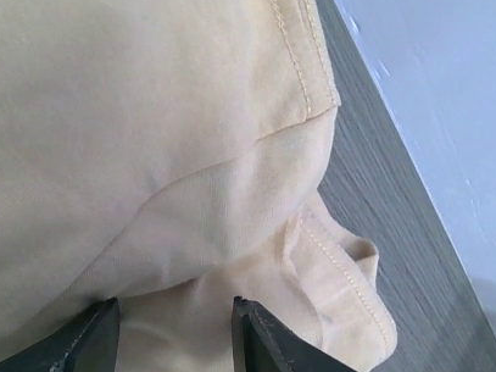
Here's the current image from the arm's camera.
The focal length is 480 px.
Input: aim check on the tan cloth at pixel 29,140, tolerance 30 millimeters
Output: no
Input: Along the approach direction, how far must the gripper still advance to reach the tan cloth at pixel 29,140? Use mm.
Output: approximately 22 millimeters
